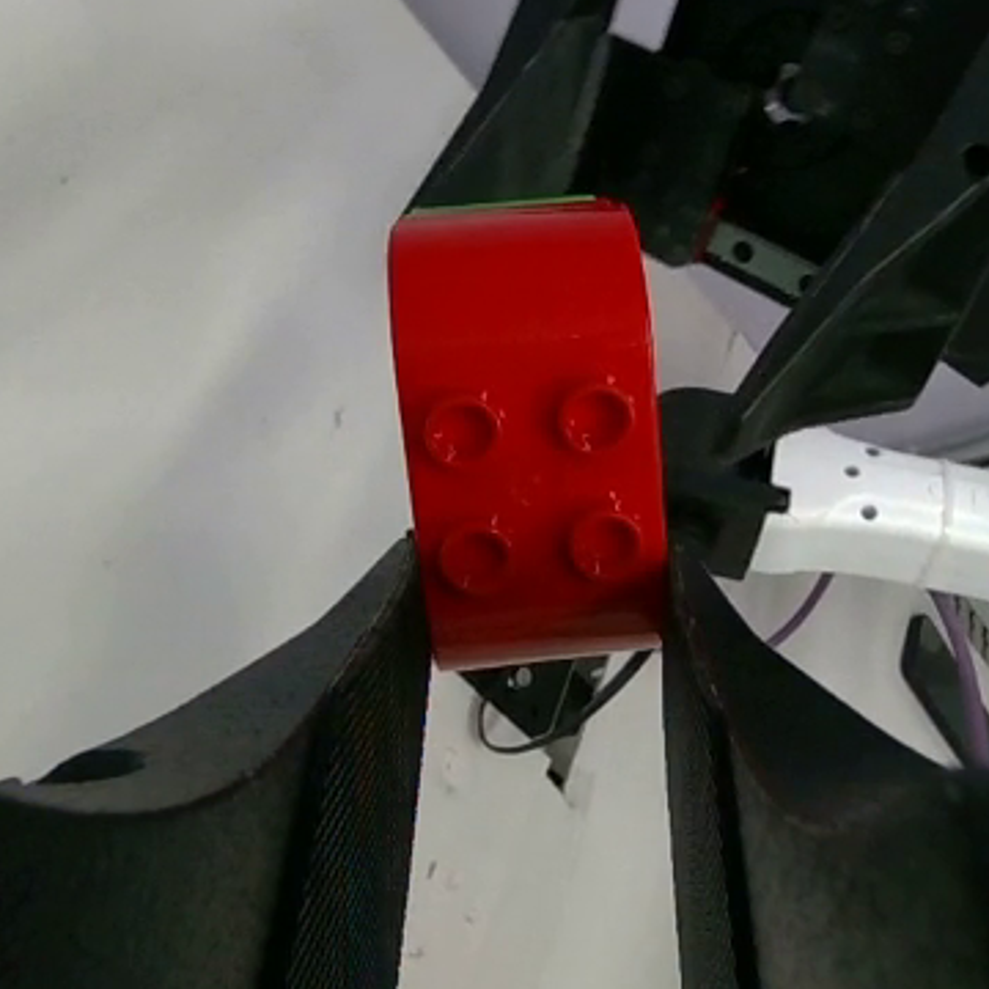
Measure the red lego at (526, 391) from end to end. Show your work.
Actual span ≈ 5.7 cm
Edges: (511, 208), (549, 657)
Span in pixels = √((549 − 511)² + (657 − 208)²) = 451 px
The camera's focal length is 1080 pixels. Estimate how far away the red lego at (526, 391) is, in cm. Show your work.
Distance = focal length × actual span / span in pixels = 1080 × 5.7 / 451 = 13.6 cm
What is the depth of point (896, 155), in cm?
25.0
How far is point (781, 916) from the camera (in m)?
0.064
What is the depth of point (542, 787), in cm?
55.1
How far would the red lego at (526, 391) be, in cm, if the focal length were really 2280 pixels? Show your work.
Distance = focal length × actual span / span in pixels = 2280 × 5.7 / 451 = 28.8 cm
